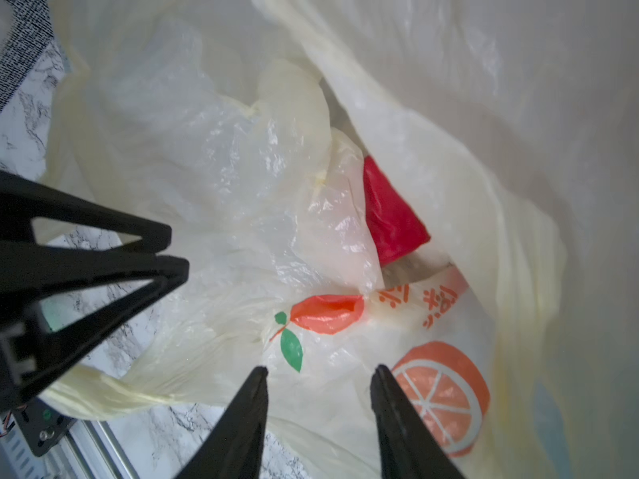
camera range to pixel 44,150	34.2cm
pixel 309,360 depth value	16.5cm
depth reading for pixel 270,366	17.3cm
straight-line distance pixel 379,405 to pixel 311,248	9.7cm
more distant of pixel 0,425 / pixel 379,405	Pixel 0,425
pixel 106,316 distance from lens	12.2cm
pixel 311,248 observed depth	16.9cm
